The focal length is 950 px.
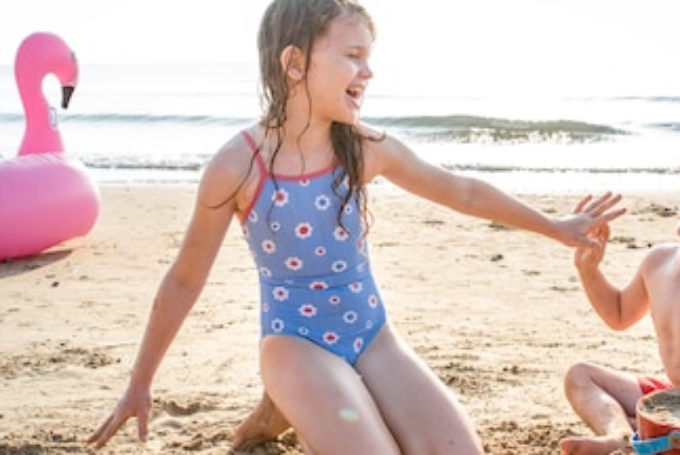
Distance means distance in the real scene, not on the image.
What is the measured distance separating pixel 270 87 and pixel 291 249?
1.93 feet

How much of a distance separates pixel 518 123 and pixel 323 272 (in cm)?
1523

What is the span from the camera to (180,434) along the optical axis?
12.2ft

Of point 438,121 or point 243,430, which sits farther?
point 438,121

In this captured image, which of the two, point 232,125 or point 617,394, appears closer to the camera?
point 617,394

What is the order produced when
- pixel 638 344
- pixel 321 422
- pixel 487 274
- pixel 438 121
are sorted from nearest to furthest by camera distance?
pixel 321 422 → pixel 638 344 → pixel 487 274 → pixel 438 121

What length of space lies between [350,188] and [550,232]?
0.81 m

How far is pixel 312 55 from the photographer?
335 cm

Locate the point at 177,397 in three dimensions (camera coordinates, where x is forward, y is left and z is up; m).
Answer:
(4.14, 0.70, -0.74)

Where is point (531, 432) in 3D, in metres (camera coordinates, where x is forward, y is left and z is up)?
(3.65, -0.75, -0.80)

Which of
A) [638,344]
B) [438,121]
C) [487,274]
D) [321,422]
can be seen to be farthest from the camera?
[438,121]

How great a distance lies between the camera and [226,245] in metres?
7.78

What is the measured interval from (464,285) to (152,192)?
534 cm

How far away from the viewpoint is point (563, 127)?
57.7ft

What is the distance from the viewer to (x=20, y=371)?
4.51m

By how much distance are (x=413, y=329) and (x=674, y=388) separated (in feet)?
7.30

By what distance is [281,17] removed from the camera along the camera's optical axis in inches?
133

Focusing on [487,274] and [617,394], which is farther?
[487,274]

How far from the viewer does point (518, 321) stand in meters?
5.29

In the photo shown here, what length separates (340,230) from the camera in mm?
3517

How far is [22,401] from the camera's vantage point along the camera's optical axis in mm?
4080

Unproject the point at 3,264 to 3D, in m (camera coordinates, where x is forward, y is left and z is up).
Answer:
(6.95, 2.42, -0.27)

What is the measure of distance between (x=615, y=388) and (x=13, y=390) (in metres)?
2.59
